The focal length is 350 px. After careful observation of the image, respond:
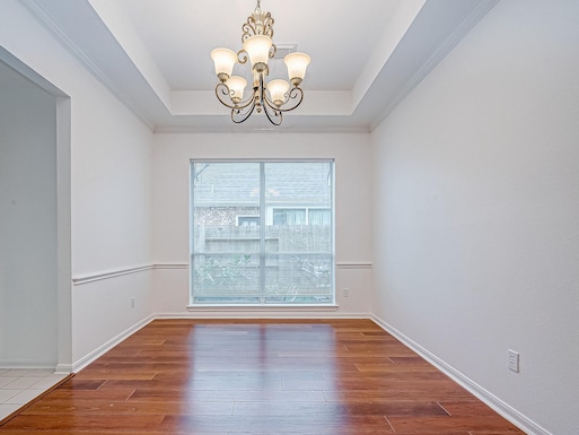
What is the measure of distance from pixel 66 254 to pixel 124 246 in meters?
1.04

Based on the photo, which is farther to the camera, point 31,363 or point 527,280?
point 31,363

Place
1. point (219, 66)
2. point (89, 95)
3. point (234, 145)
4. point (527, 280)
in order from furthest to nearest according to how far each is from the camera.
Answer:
point (234, 145) > point (89, 95) > point (219, 66) > point (527, 280)

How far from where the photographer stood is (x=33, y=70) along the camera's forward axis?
2194 mm

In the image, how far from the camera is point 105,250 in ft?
10.3

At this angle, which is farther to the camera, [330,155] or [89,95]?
[330,155]

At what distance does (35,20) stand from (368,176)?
387 cm

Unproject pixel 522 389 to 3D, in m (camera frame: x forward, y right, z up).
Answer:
(2.00, 1.25, -0.93)

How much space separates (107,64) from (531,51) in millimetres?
2980

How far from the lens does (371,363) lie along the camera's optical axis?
9.88 ft

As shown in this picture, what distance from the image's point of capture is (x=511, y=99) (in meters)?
2.10

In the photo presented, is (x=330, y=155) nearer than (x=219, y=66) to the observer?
No

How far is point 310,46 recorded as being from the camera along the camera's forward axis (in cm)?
332

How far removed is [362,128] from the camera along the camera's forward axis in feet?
15.9

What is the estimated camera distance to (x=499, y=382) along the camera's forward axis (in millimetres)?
2181

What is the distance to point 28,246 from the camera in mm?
2756

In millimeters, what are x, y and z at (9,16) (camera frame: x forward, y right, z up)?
(1968, -1652, 1185)

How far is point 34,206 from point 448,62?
3491 mm

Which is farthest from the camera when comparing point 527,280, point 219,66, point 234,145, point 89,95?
point 234,145

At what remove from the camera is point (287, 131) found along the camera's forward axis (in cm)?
475

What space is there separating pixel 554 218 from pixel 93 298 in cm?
325

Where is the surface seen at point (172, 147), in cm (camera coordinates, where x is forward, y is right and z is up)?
(467, -160, 95)

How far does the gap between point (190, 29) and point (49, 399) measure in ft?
9.74
